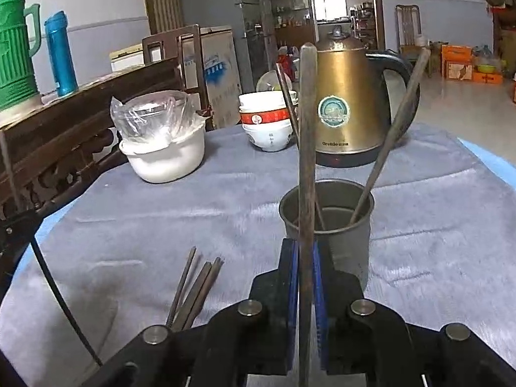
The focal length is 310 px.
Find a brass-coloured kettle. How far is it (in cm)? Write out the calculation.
Position in the image: (353, 110)
Edge pixels: (321, 164), (366, 51)
Apparent size = sqrt((366 - 321)**2 + (164 - 51)**2) = 122 px
Actual size ~ 21.2 cm
Distance from the camera = focal length * actual size / apparent size = 310 * 21.2 / 122 = 53.9 cm
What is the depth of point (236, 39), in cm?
278.8
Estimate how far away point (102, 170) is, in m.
0.651
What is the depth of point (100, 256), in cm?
36.7
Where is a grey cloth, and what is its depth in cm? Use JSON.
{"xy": [461, 248], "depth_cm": 32.2}
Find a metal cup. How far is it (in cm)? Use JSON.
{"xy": [336, 196], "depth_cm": 29.6}
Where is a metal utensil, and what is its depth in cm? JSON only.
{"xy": [403, 113], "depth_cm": 24.6}
